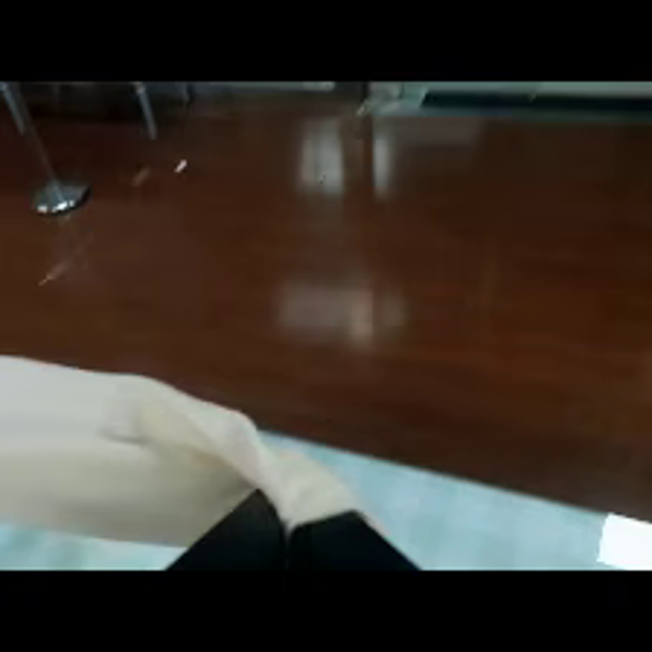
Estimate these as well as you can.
Question: How far into the scene is the point at <205, 551>, counting from the camera?
Answer: I'd say 139 mm.

